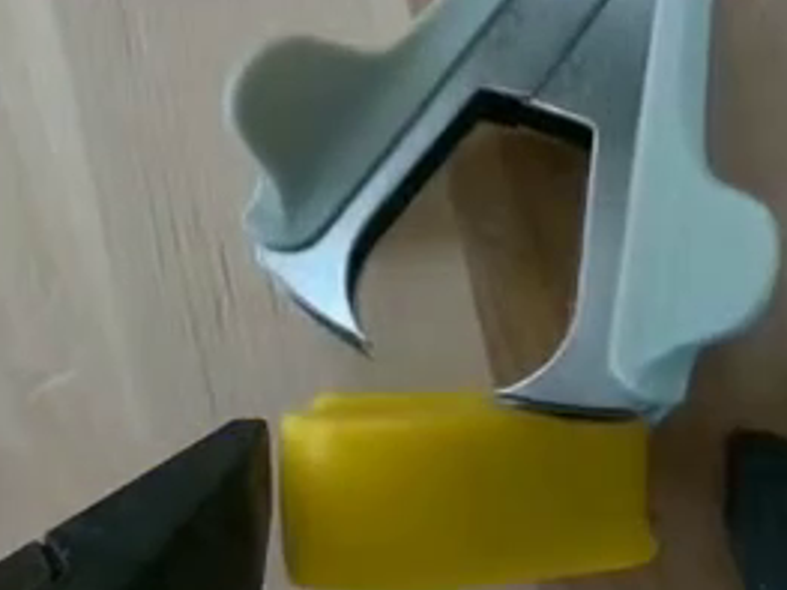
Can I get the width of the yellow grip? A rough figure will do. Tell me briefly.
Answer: The yellow grip measures 18 mm across.
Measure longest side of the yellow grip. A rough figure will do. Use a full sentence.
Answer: The actual length of the yellow grip is close to 35 mm.
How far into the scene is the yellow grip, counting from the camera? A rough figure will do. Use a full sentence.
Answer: The image puts the yellow grip at a depth of 90 mm.
